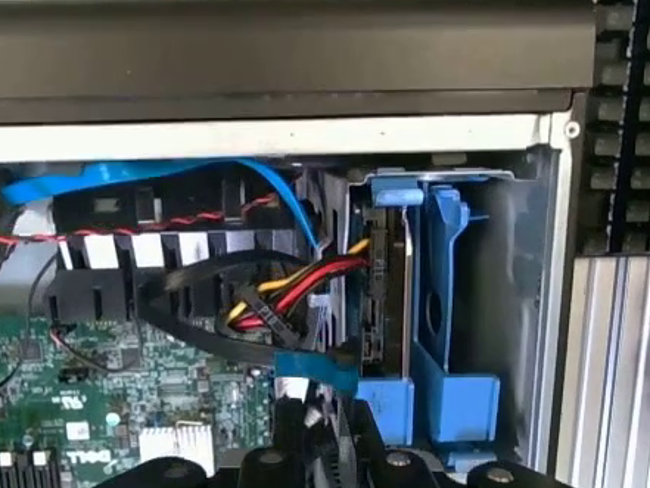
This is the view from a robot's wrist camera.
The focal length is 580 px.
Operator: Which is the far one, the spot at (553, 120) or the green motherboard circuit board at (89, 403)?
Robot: the green motherboard circuit board at (89, 403)
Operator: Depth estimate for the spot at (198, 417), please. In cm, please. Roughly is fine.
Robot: 36 cm
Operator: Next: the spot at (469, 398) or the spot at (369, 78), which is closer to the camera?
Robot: the spot at (369, 78)
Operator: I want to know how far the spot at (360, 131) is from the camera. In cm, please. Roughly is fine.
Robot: 18 cm
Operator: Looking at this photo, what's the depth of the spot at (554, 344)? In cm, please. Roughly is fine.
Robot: 21 cm
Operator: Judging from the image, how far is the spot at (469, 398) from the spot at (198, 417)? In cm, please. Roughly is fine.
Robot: 20 cm
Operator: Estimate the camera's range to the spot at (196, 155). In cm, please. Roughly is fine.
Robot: 18 cm
